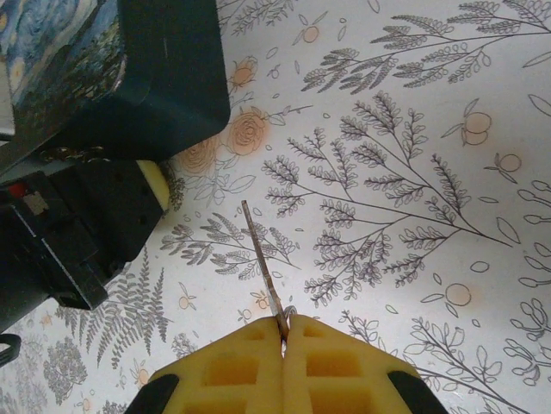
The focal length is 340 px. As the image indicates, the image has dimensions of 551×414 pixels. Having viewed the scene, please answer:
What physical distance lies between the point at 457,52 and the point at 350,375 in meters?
0.139

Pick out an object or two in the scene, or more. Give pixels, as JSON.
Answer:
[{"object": "key", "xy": [263, 260]}]

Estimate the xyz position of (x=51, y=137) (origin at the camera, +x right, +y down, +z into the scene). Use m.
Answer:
(-0.116, -0.035, 0.170)

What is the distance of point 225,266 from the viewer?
0.661ft

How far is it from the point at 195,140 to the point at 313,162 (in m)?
0.086

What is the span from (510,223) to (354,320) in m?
0.076

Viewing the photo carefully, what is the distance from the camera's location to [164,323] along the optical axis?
227 mm

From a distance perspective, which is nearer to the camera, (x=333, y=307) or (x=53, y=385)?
(x=333, y=307)

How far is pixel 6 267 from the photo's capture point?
0.485 feet

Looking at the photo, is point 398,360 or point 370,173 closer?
point 398,360

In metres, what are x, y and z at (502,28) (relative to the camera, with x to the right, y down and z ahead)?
(0.090, -0.071, 0.133)

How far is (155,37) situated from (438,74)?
13.5cm

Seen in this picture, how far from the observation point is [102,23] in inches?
6.22

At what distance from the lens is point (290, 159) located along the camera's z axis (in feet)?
0.602

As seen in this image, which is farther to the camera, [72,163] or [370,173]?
[72,163]

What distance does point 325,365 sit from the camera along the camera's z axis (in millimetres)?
72

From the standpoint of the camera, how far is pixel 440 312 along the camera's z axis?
13.7cm

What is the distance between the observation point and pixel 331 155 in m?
0.170
